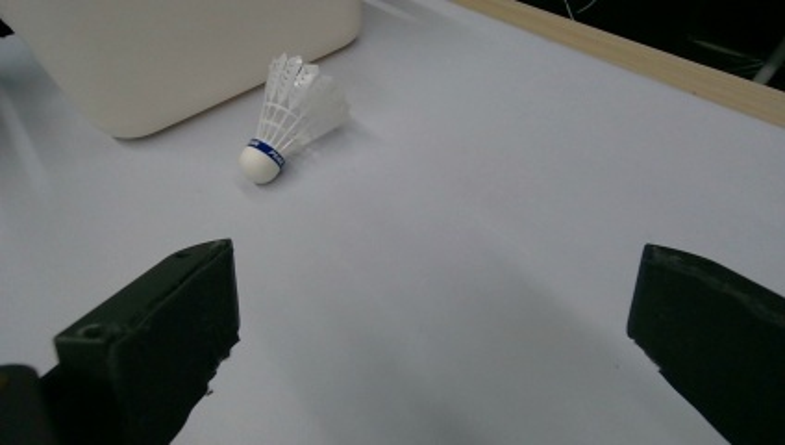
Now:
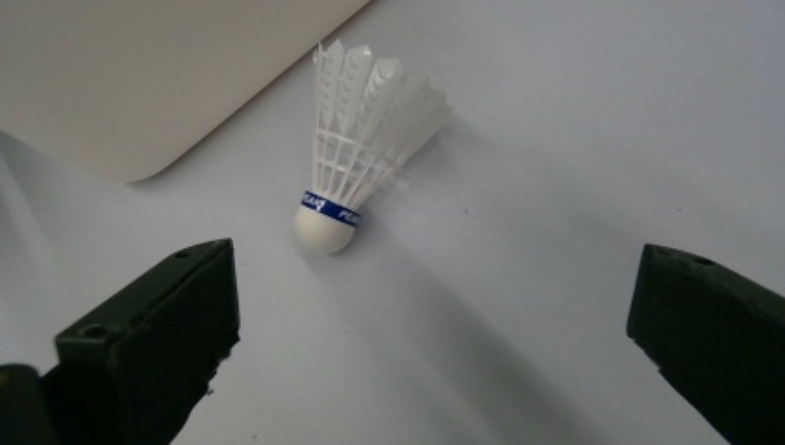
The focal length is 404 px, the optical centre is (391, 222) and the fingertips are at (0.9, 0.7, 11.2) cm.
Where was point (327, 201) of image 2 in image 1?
[263, 143]
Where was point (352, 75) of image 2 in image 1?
[289, 70]
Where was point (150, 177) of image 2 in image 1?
[140, 137]
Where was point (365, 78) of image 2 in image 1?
[296, 73]
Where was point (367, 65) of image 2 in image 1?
[298, 66]
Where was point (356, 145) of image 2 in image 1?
[286, 111]
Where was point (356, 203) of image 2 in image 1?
[282, 150]
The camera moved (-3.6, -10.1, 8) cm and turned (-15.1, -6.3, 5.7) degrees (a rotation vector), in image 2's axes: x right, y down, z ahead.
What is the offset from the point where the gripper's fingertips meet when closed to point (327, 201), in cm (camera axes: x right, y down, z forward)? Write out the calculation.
In image 1: (263, 143)
Lens distortion: small
Corrected for the turn = (263, 143) rotated by (15.1, 6.3, -5.7) degrees = (289, 40)
Disparity in y = 40 - 201 = -161 px
Pixels from centre = 40 - 222 = -182 px
Depth = (focal length * move down - pixels from centre * move ahead) / disparity = (404 * (-10.1) - (-182) * 8) / (-161) = (-4080.4 - (-1456)) / (-161) = -2624.4 / (-161) = 16.3 cm
Right of the camera = (x - centre x) * depth / focal length = (327 - 391) * 16.3 / 404 = -2.6 cm
Down from the camera = (y - centre y) * depth / focal length = (201 - 222) * 16.3 / 404 = -0.8 cm
From the fingertips = (right, down, depth) - fingertips = (-2.6, -0.8, 16.3) - (0.9, 0.7, 11.2) = (-3.5, -1.5, 5.1) cm
Would closing now pinch that exact spot? no
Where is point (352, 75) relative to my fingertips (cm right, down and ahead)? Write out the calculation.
In image 1: (289, 70)
Lens distortion: small
Corrected for the turn = (289, 70) rotated by (15.1, 6.3, -5.7) degrees = (302, -51)
Disparity in y = -51 - 75 = -126 px
Pixels from centre = -51 - 222 = -273 px
Depth = (focal length * move down - pixels from centre * move ahead) / disparity = (404 * (-10.1) - (-273) * 8) / (-126) = (-4080.4 - (-2184)) / (-126) = -1896.4 / (-126) = 15.1 cm
Right of the camera = (x - centre x) * depth / focal length = (352 - 391) * 15.1 / 404 = -1.5 cm
Down from the camera = (y - centre y) * depth / focal length = (75 - 222) * 15.1 / 404 = -5.5 cm
From the fingertips = (right, down, depth) - fingertips = (-1.5, -5.5, 15.1) - (0.9, 0.7, 11.2) = (-2.4, -6.2, 3.9) cm
Would closing now pinch that exact spot? no
